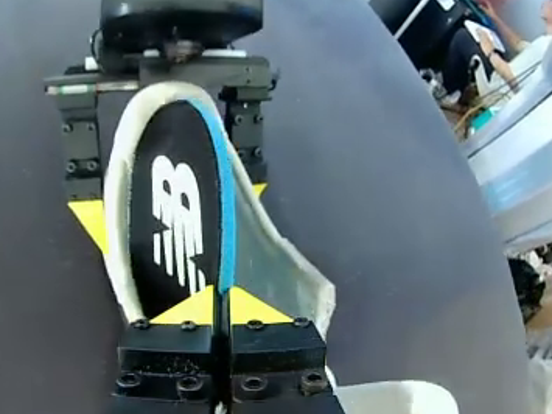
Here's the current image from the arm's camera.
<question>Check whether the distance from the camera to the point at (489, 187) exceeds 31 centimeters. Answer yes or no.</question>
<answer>yes</answer>
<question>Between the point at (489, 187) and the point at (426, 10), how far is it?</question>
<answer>~152.8 centimeters</answer>
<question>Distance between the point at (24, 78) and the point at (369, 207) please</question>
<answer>~34.1 centimeters</answer>
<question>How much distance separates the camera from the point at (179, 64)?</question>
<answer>~15.2 centimeters</answer>
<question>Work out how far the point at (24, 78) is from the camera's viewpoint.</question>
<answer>~21.2 centimeters</answer>
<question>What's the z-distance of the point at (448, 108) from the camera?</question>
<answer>~181.2 centimeters</answer>
